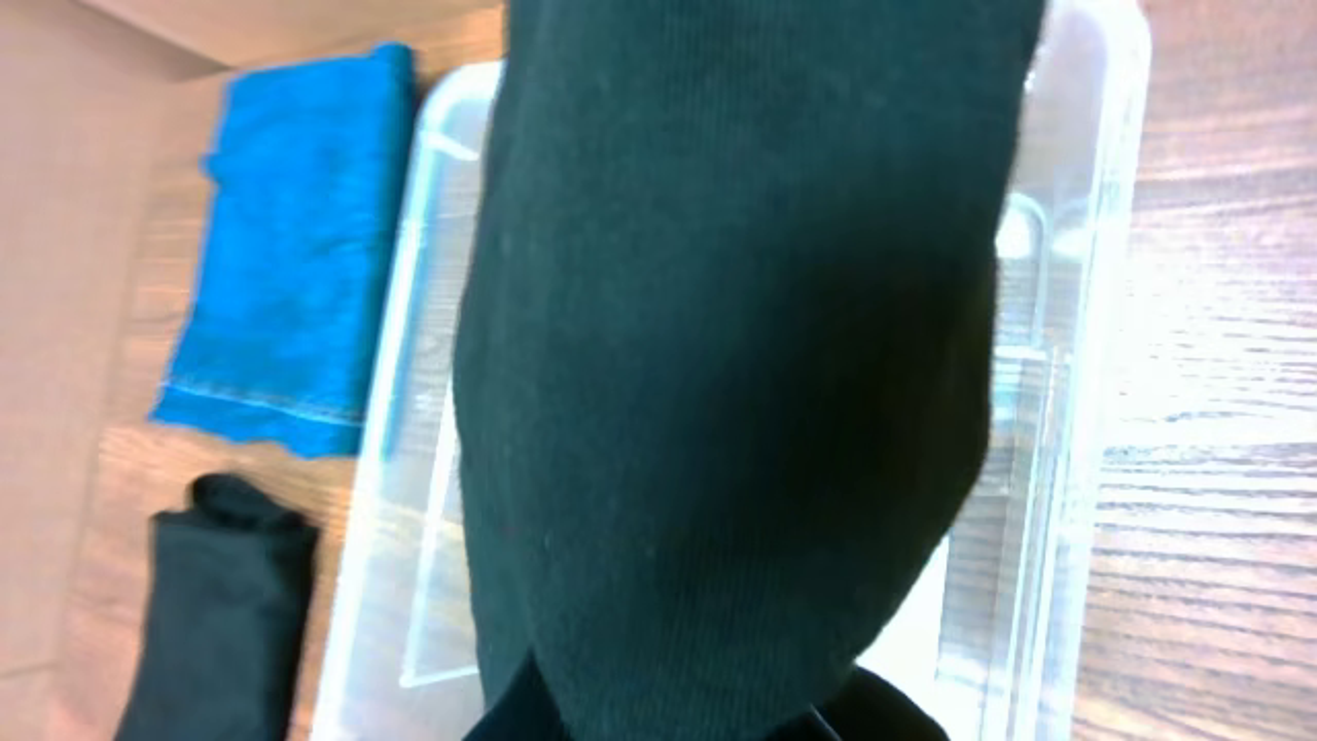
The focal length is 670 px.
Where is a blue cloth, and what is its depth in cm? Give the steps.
Pixel: (268, 381)
Edge pixels: (254, 439), (334, 60)
Apparent size = sqrt((334 - 254)^2 + (439 - 60)^2) = 387 px
Actual size: about 27.6 cm
Distance = focal length * actual size / apparent size = 670 * 27.6 / 387 = 47.8 cm
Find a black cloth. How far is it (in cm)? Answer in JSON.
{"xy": [725, 348], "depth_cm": 7.4}
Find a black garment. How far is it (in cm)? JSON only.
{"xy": [235, 544], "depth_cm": 48.3}
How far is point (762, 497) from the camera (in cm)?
7.5
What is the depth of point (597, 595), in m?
0.07
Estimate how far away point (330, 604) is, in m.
0.49
